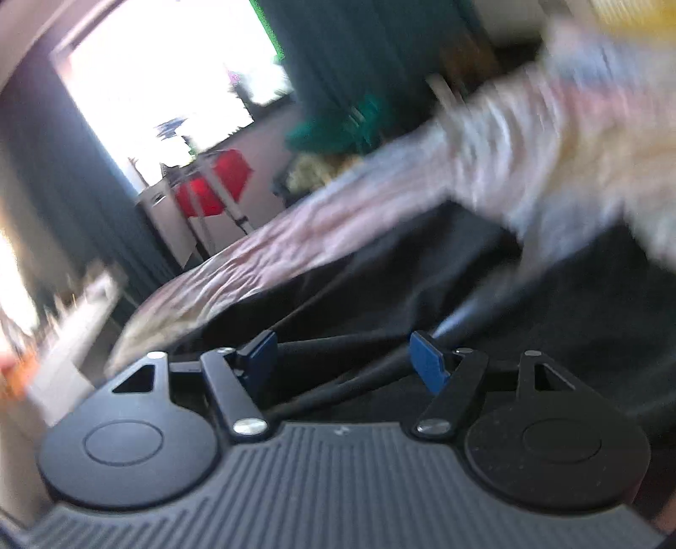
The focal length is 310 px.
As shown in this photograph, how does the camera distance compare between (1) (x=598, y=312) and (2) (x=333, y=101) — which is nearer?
(1) (x=598, y=312)

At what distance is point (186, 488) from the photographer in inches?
1.48

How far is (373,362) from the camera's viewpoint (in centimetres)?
30.0

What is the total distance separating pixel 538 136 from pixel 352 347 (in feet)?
1.655

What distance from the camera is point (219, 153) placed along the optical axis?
1375mm

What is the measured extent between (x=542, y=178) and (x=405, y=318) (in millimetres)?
298

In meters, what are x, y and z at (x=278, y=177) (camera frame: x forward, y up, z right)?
(1.555, 0.446, -0.341)

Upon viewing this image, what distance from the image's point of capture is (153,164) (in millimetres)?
1736

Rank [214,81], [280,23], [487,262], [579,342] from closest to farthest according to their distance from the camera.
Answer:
[579,342]
[487,262]
[280,23]
[214,81]

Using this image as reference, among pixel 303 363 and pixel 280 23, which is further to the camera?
pixel 280 23

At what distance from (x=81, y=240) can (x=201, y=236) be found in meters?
1.158

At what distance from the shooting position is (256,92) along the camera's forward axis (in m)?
1.671

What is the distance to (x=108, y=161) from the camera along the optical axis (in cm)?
146.2

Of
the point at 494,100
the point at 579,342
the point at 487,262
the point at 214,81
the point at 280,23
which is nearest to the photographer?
the point at 579,342

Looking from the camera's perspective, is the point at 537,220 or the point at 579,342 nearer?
the point at 579,342

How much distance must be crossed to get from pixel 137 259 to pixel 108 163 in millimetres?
670

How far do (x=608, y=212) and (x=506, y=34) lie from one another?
68.63 inches

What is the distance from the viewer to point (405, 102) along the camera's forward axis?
125.7cm

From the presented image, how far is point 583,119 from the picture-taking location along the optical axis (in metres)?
0.434

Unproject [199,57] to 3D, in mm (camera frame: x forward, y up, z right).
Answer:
(1488, 1283, -902)

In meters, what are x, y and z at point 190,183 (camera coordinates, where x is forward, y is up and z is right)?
(1.260, 0.362, -0.692)

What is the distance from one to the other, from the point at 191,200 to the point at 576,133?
1.344 m

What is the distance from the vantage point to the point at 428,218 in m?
0.390
